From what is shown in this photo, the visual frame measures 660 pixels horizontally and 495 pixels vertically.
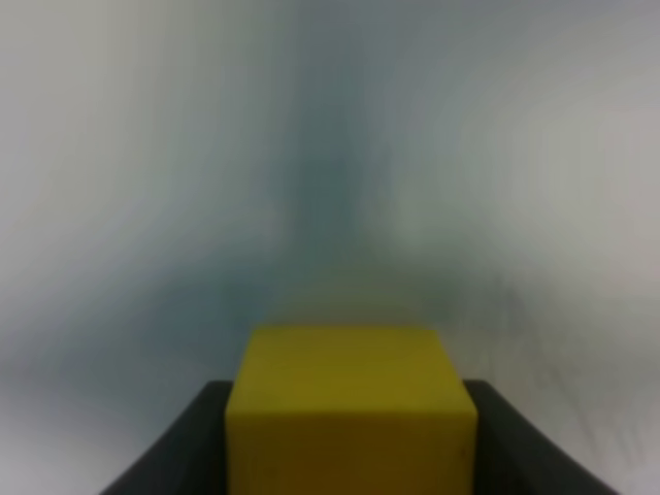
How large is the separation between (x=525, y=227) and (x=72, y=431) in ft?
0.392

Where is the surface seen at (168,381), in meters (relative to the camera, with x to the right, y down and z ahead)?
(-0.039, 0.033, 0.153)

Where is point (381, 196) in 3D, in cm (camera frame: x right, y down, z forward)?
(1.2, -1.1, 14.5)

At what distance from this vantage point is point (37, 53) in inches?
5.44

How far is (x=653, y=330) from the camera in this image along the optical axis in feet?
0.496

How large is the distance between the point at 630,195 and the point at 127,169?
0.377 feet

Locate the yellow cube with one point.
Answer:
[350, 411]

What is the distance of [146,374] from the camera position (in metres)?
0.153

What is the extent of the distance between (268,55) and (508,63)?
2.08 inches

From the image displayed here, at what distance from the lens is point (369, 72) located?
5.49 inches

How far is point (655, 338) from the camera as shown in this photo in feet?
0.497

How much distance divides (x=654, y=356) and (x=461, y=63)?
0.275 ft

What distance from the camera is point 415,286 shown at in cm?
14.8

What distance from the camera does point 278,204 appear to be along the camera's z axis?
0.475 ft

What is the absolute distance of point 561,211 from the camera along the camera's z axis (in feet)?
0.478
